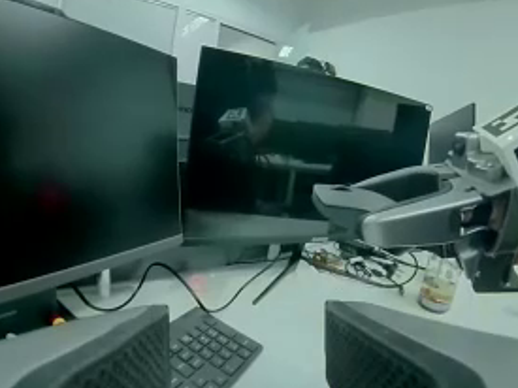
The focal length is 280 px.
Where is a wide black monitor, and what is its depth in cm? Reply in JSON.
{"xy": [275, 129], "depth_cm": 54.0}
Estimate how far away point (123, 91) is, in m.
0.372
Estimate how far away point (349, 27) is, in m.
3.201
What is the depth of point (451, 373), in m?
0.053
